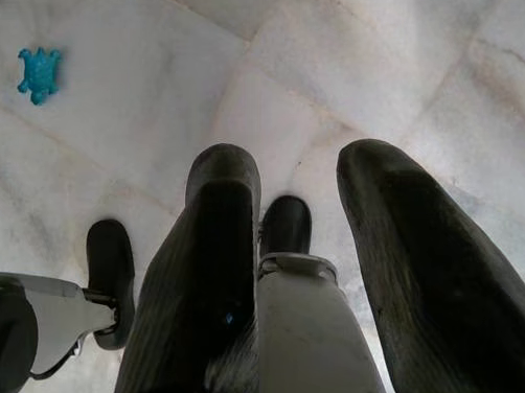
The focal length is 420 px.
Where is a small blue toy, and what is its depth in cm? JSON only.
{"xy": [39, 73], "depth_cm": 66.3}
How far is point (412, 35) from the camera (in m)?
0.632
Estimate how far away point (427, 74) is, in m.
0.628
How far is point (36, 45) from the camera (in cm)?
68.8
